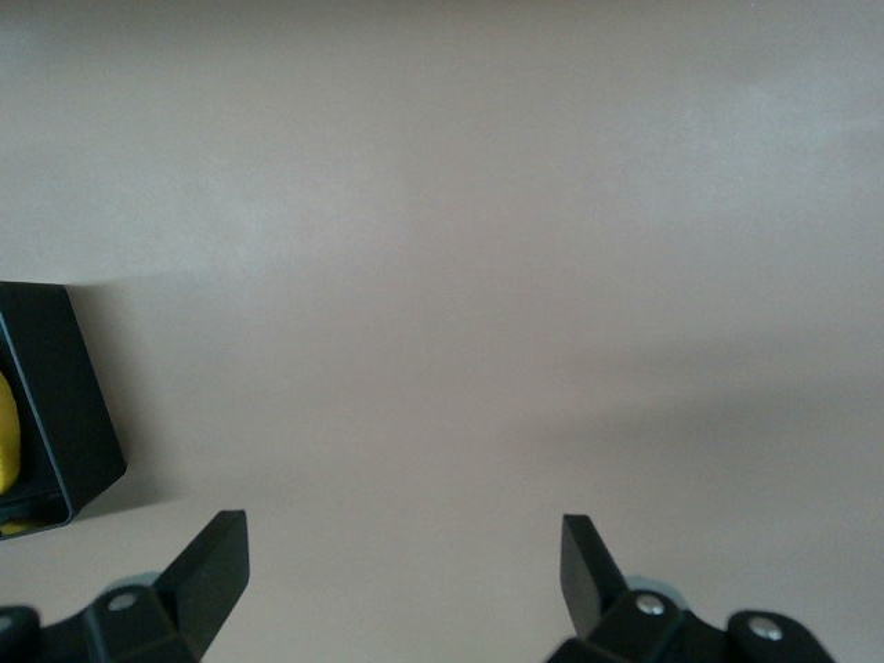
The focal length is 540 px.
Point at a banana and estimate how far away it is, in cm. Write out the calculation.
Location: (10, 431)
Opposite edges: (10, 388), (10, 486)
Size in the image = 486 - 388 = 98 px
Actual size ≈ 10.6 cm
Depth = focal length × actual size / size in the image = 540 × 10.6 / 98 = 58.4 cm
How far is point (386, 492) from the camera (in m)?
0.595
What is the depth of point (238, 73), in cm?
54.6
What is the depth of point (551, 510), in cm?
59.1
